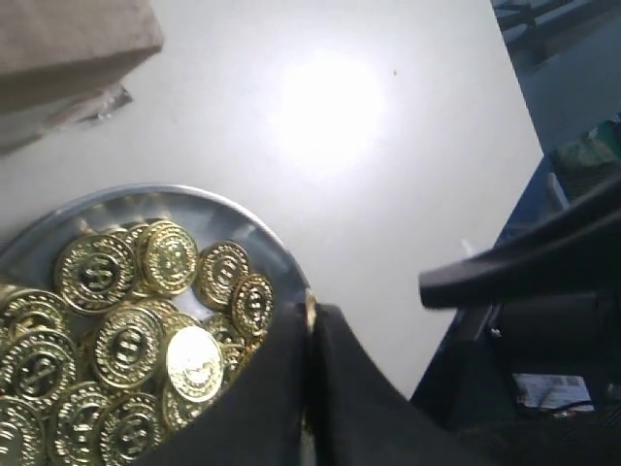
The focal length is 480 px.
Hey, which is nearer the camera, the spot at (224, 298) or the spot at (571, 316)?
spot at (224, 298)

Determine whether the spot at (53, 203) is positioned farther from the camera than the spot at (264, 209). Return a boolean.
false

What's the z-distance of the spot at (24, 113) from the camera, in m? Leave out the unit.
0.139

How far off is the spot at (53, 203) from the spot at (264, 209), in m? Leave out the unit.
0.125

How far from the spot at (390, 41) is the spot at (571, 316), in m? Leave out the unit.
0.298

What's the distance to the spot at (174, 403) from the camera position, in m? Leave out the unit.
0.222

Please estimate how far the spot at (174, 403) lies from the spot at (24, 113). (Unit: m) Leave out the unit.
0.145

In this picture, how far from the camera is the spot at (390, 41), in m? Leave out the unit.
0.474

